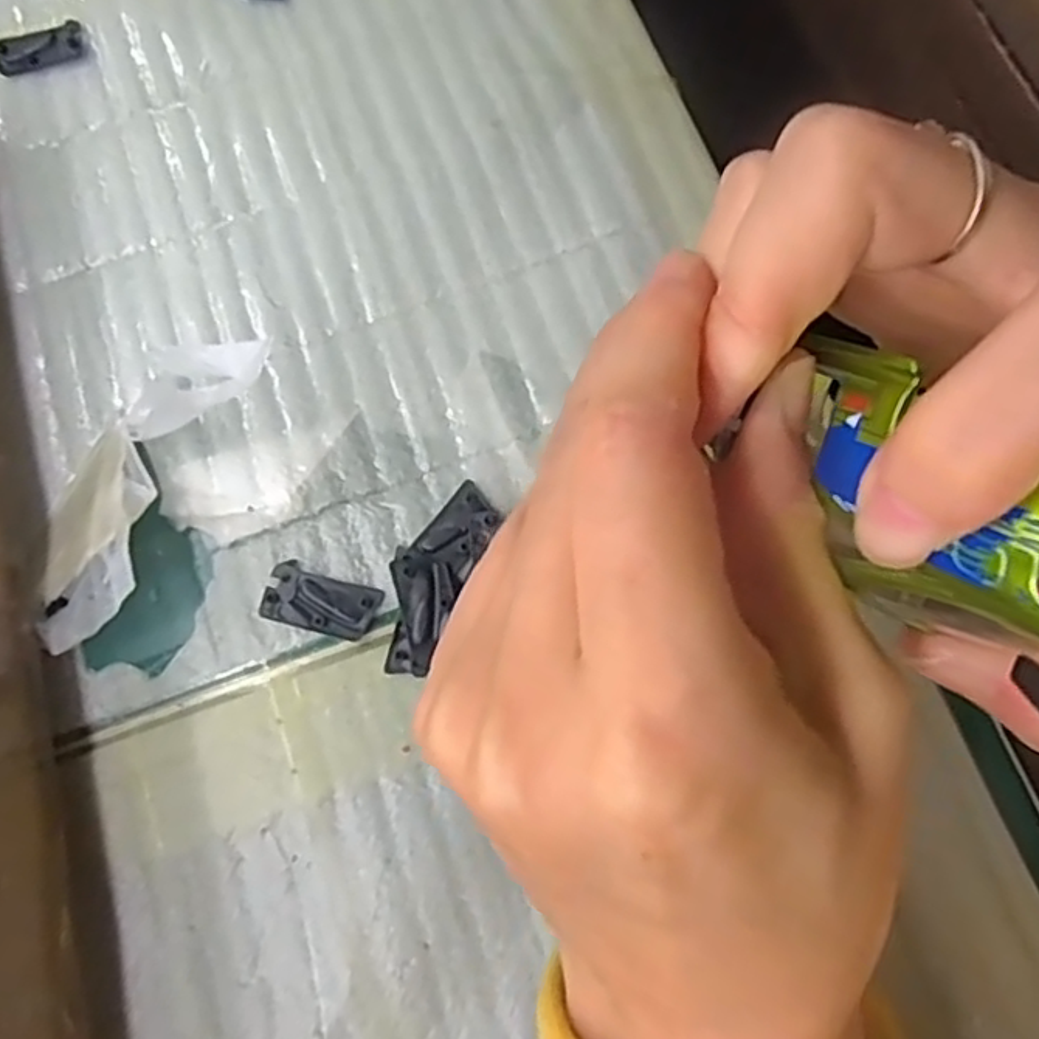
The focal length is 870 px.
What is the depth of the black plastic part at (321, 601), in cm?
26.3
